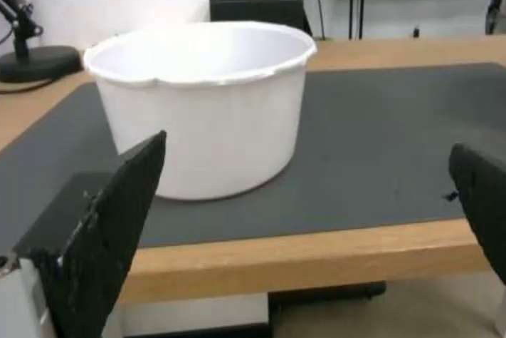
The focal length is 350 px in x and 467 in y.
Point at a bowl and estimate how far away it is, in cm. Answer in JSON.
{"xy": [204, 107], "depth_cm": 29.1}
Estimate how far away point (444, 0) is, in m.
3.12
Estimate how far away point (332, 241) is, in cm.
29.6
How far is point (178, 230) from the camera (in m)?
0.30
